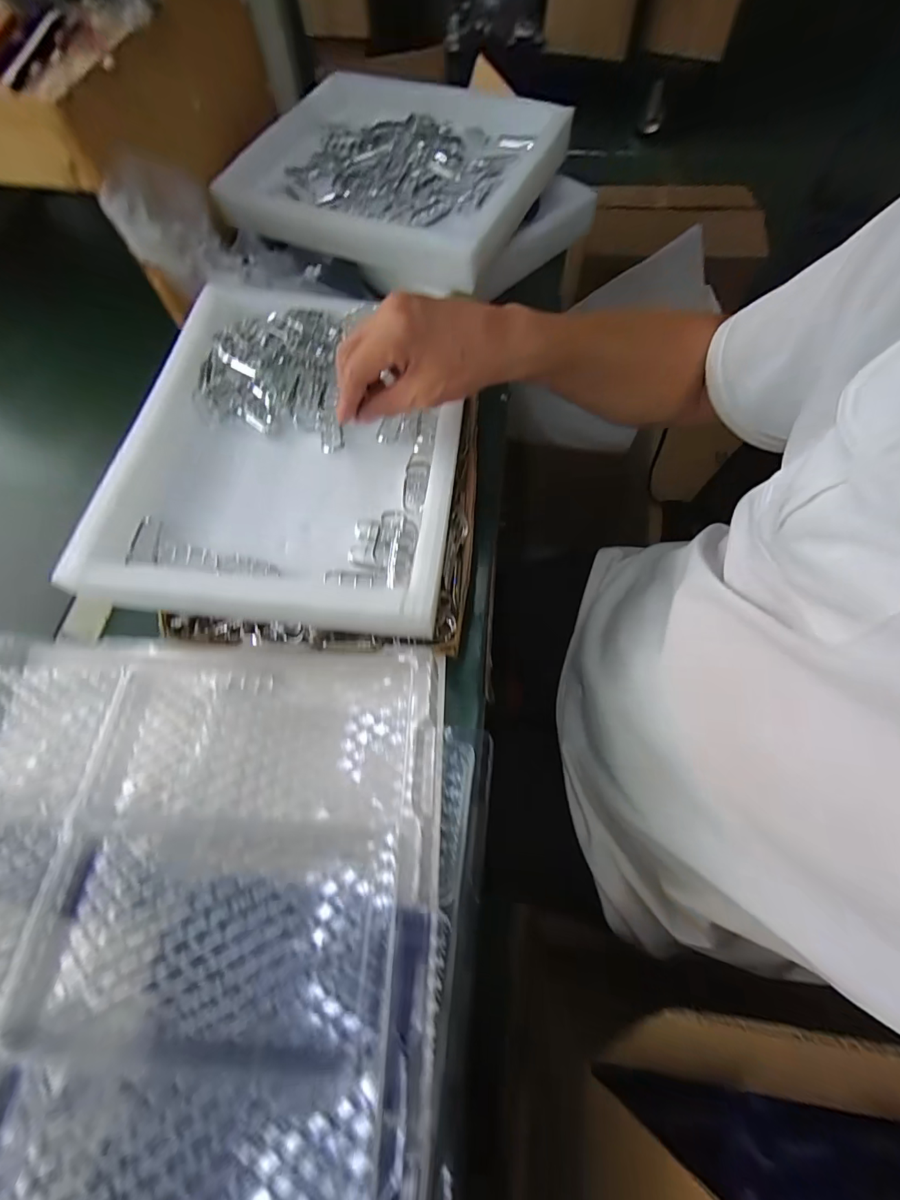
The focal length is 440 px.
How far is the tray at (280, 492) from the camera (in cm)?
39.2
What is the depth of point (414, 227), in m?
0.517
